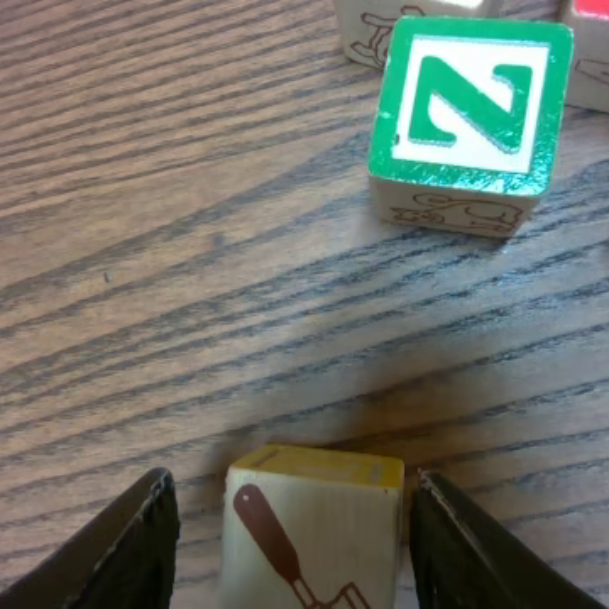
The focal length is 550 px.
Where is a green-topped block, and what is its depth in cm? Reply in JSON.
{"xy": [474, 82], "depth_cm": 9.2}
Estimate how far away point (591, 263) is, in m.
0.11
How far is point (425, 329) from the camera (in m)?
0.12
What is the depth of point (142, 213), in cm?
13.7
